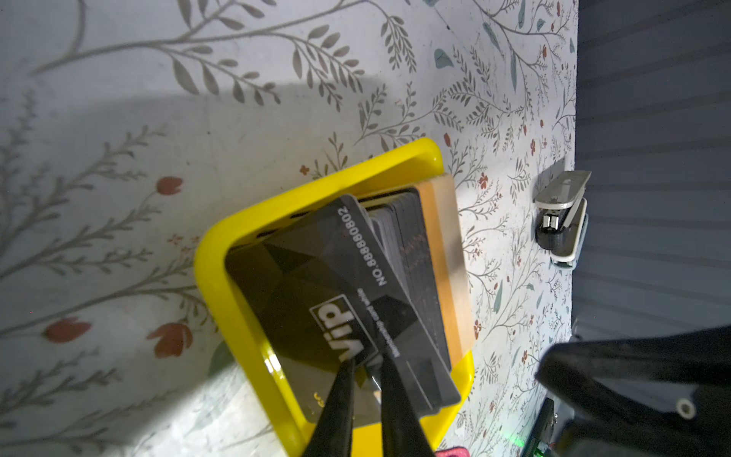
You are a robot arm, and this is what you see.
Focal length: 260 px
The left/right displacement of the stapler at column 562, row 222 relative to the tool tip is 24.5 cm to the right.
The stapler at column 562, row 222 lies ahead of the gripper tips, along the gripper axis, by 22.3 cm.
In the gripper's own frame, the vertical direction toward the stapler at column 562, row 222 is down.
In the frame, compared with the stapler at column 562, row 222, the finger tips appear lower.
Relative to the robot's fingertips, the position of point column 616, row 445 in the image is lower.
